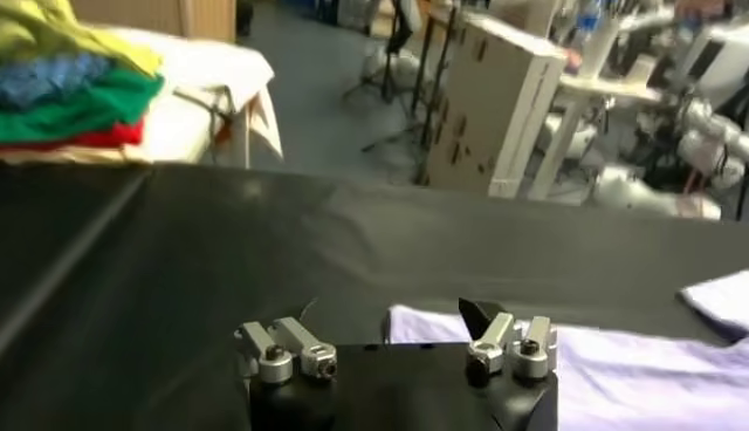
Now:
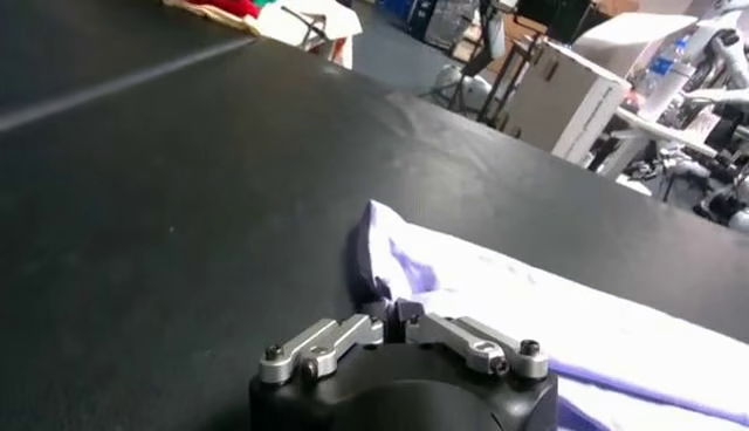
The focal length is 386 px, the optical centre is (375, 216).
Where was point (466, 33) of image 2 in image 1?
[379, 8]
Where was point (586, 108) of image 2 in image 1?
[529, 88]
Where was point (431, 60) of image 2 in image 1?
[351, 46]
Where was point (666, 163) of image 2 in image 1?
[607, 106]
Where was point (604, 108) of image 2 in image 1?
[546, 84]
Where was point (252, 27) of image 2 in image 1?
[137, 160]
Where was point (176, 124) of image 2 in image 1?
out of view
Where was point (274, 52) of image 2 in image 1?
[177, 188]
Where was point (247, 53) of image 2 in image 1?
[139, 212]
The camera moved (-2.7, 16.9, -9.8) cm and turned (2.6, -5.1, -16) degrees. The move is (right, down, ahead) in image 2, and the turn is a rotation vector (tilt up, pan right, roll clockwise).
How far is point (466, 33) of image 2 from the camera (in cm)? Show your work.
Same point in image 1: (379, 8)
Lens distortion: small
Without the rotation = (379, 8) rotated by (-2.6, 5.1, 16) degrees = (467, 41)
Disparity in y = 41 - 33 = 8 px, too small to triangulate
Estimated depth ≈ 530.9 cm
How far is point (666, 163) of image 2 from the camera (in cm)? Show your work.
Same point in image 1: (607, 106)
Lens distortion: small
Without the rotation = (607, 106) rotated by (-2.6, 5.1, 16) degrees = (675, 195)
Disparity in y = 195 - 163 = 32 px
Pixels from centre = 195 - 216 = -21 px
Depth = (focal length × move down - pixels from centre × move ahead) / disparity = (386 × 16.9 - (-21) × (-9.8)) / 32 = (6523.4 - 205.8) / 32 = 6317.6 / 32 = 197.4 cm
